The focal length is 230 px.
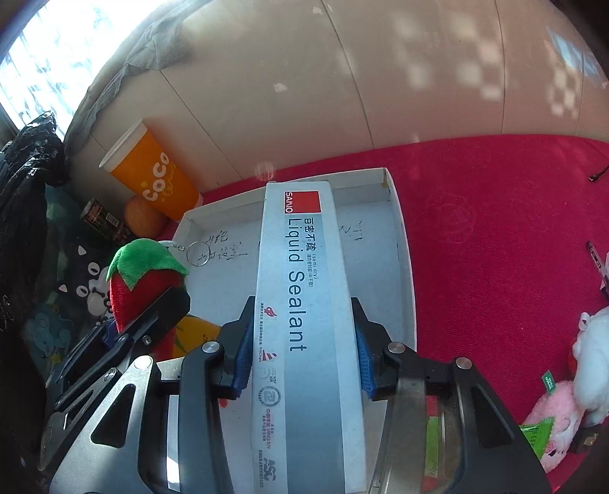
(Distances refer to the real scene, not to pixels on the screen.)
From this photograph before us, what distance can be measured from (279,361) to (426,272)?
0.144 m

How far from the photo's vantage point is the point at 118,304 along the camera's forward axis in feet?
0.320

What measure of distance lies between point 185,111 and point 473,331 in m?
0.380

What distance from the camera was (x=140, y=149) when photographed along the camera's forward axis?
22.5 centimetres

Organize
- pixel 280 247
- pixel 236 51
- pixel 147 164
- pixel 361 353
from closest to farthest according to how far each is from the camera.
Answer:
1. pixel 361 353
2. pixel 280 247
3. pixel 236 51
4. pixel 147 164

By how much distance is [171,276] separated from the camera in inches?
4.58

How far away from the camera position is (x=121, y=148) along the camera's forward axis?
0.663 ft

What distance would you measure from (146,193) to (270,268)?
267mm

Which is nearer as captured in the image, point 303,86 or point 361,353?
point 361,353

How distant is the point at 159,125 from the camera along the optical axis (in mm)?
249

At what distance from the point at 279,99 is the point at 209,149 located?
12.7cm

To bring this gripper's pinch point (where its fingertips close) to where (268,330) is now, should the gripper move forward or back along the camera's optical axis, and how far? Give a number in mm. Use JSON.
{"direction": "back", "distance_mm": 37}

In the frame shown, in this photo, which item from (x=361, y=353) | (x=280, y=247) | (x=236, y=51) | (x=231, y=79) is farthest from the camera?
(x=231, y=79)

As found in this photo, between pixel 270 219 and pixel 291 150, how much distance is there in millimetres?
194

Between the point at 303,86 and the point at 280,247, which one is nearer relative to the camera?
the point at 280,247

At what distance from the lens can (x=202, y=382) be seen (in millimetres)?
60

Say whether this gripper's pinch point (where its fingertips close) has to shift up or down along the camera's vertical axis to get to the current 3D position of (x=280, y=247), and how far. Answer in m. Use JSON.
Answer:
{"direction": "up", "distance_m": 0.037}

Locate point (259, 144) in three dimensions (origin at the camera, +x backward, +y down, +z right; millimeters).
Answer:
(-284, -137, -56)

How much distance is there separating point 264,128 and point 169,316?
0.796 ft

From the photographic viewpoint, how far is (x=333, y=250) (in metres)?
0.123

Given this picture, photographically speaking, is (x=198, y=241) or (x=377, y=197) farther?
(x=198, y=241)

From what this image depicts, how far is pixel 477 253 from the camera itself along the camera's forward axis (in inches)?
6.23

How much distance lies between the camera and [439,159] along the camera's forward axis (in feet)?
0.736

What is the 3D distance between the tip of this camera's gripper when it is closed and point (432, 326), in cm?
10.1

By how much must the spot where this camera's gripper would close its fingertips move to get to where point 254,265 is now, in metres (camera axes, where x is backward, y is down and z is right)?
(-0.110, -0.018, -0.050)

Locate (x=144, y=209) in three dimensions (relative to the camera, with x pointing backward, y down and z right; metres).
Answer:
(-0.310, -0.063, -0.251)

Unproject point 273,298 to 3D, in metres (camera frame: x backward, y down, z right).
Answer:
(-0.102, 0.022, -0.013)
